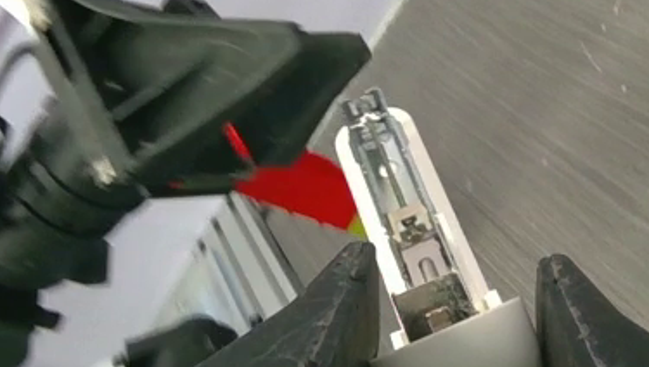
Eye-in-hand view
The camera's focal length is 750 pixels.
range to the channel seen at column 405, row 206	14.1 centimetres.
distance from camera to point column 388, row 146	14.3 centimetres.
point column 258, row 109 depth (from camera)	32.8 centimetres.
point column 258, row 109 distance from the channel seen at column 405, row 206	19.6 centimetres.
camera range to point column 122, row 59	30.6 centimetres.
